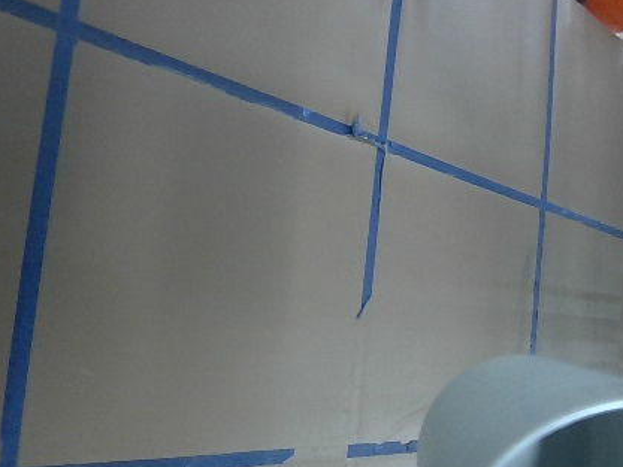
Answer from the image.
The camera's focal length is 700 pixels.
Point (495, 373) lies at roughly 17.8 centimeters from the camera.
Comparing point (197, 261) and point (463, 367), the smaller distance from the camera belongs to point (197, 261).
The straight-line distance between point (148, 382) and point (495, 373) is 27.4 centimeters.
